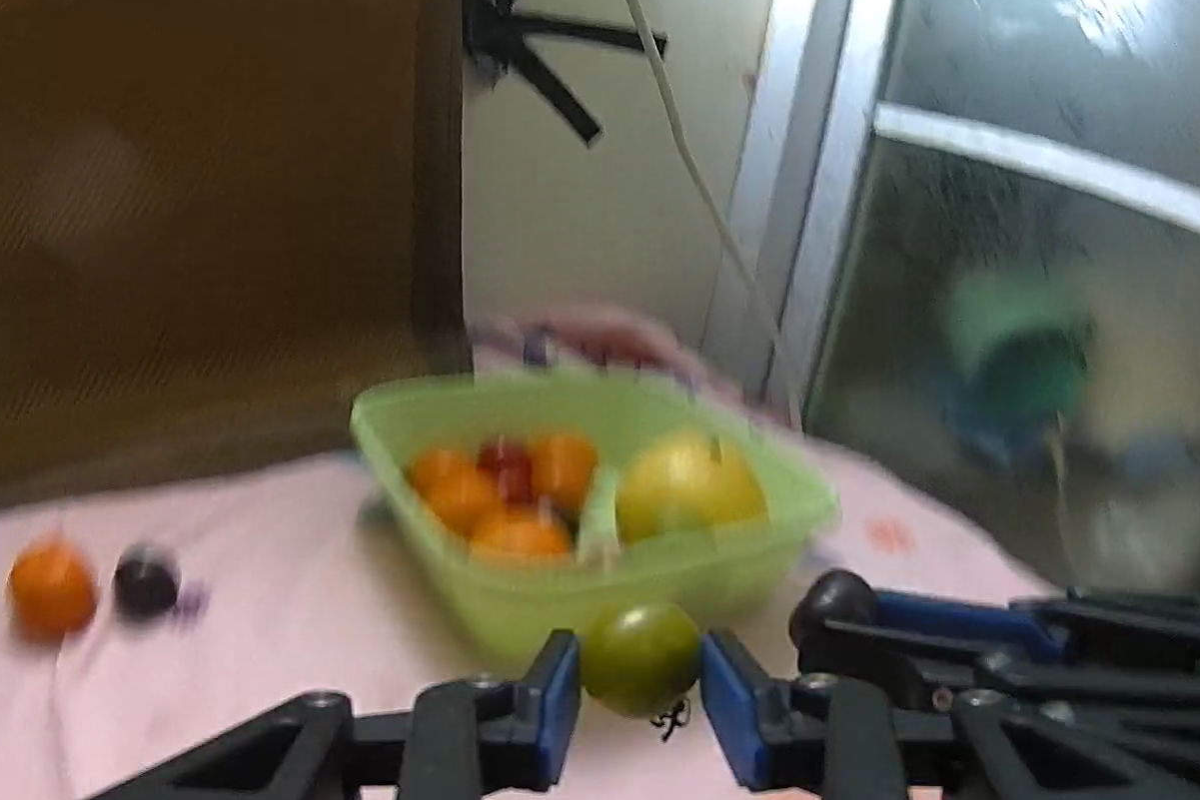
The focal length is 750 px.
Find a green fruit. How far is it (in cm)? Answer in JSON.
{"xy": [641, 657], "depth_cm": 14.2}
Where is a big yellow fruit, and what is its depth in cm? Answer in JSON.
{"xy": [689, 485], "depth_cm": 29.5}
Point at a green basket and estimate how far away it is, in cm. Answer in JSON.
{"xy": [734, 562], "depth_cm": 27.0}
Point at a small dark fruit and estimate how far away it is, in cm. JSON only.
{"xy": [147, 582], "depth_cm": 23.0}
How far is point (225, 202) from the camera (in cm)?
34.8
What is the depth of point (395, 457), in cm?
33.4
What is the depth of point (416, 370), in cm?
45.2
